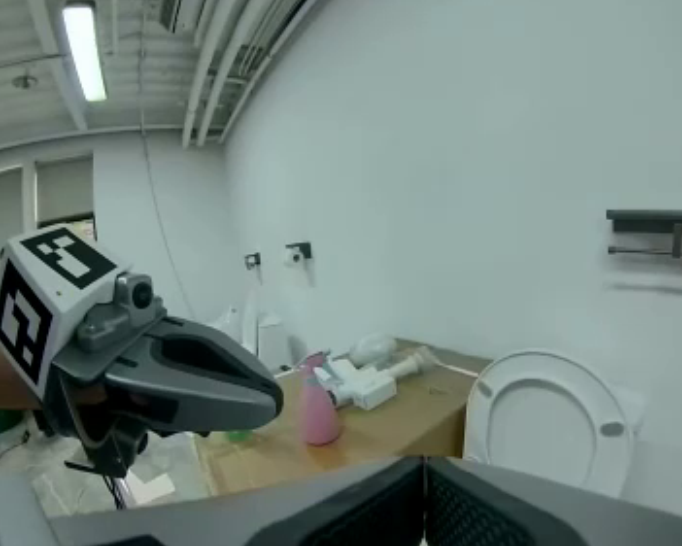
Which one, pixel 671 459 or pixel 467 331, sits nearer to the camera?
pixel 671 459

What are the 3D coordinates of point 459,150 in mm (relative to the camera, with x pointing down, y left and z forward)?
(-405, -358, 865)

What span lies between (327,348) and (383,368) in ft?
3.458

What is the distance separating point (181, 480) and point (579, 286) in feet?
6.788

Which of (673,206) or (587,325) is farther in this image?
(587,325)

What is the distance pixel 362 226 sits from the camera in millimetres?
1375

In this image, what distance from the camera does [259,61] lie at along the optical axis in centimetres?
229.1

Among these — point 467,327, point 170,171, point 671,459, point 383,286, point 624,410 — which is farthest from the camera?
point 170,171

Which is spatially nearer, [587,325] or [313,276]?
[587,325]

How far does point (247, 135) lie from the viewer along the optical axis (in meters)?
2.926

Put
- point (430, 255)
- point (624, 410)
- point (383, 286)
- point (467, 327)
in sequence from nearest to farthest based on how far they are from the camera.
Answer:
point (624, 410)
point (467, 327)
point (430, 255)
point (383, 286)

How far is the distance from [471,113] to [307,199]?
119.3 cm

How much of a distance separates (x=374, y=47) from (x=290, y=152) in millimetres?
976

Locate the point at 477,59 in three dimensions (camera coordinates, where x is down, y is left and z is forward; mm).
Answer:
(-690, -375, 762)

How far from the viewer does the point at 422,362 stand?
0.890 metres

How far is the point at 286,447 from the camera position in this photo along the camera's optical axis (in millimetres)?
612

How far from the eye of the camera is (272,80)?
2258 millimetres

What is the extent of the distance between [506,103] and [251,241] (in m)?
2.755

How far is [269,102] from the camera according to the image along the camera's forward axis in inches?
92.36

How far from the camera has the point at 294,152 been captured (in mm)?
1968

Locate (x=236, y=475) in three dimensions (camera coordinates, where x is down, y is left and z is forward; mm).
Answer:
(401, 240, 535)

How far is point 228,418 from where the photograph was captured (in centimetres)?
15.3

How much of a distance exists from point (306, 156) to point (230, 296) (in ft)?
8.740
